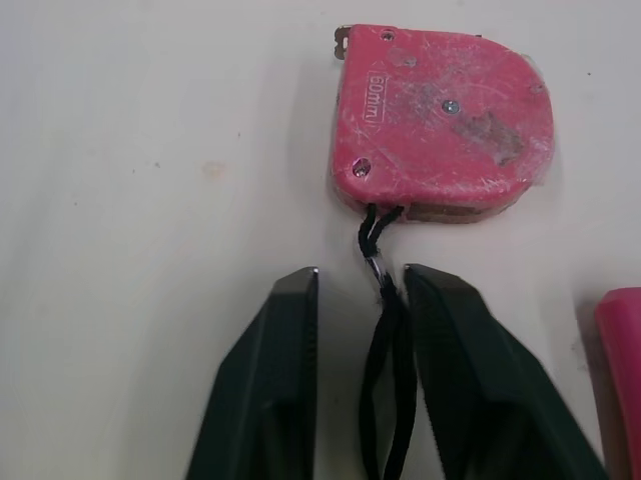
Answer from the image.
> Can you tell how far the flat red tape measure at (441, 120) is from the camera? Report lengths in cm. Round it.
11 centimetres
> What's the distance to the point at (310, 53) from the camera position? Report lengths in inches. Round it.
5 inches
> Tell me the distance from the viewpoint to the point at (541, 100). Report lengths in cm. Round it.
11 centimetres
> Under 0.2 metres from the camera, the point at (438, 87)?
yes
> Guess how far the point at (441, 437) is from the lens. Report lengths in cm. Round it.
7 centimetres
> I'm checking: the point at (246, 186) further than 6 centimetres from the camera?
yes
